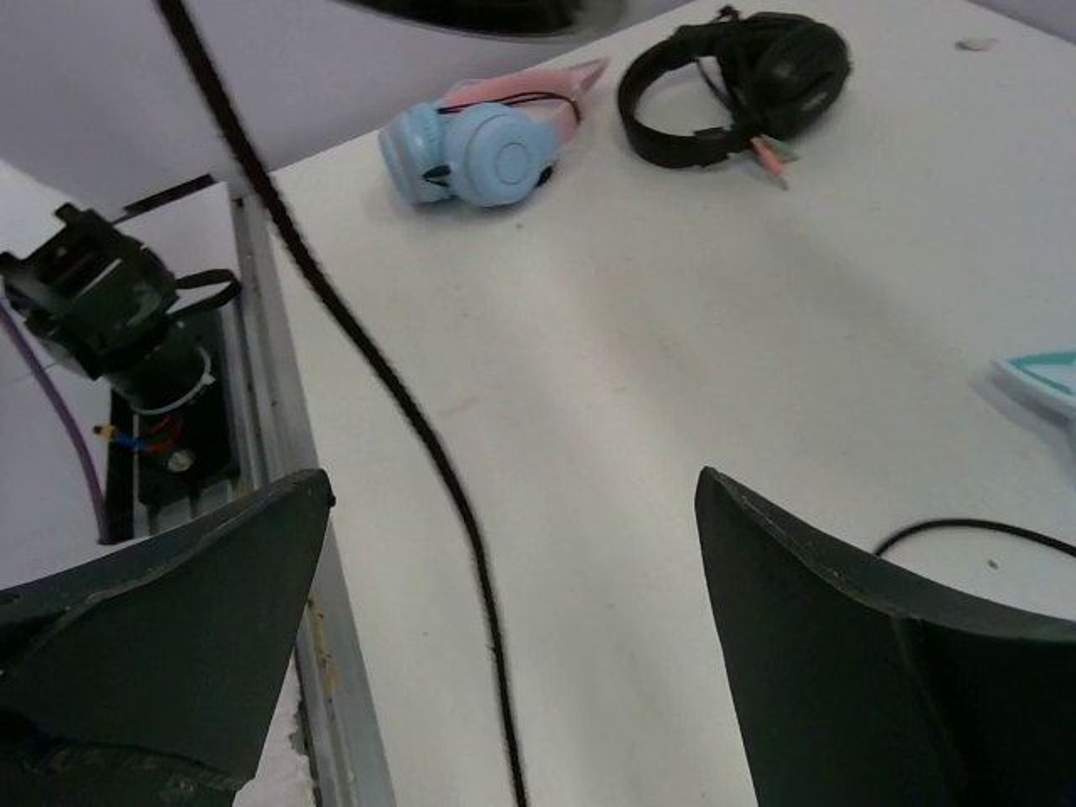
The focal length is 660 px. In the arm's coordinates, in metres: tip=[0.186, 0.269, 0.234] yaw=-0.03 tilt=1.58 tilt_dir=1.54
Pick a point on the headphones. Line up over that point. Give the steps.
Headphones: pixel (468, 147)
Where the gripper would land: (608, 731)
Offset right in the picture ≈ -0.076 m
Offset up in the picture ≈ 0.407 m
Picture right, in the arm's axes = (cos(yaw), sin(yaw)) = (cos(-0.03), sin(-0.03)) = (1.000, -0.030)
Picture up, in the arm's axes = (-sin(yaw), cos(yaw)) = (0.030, 1.000)
Move = offset right · picture right + offset up · picture up = -0.076 · (1.000, -0.030) + 0.407 · (0.030, 1.000) = (-0.064, 0.409) m
Goal = tip + move = (0.186, 0.269) + (-0.064, 0.409) = (0.122, 0.678) m
Length of the move = √((-0.064)² + 0.409²) = 0.414 m
Lined up before the move (within 0.02 m)? 0.414 ≥ 0.02, so no
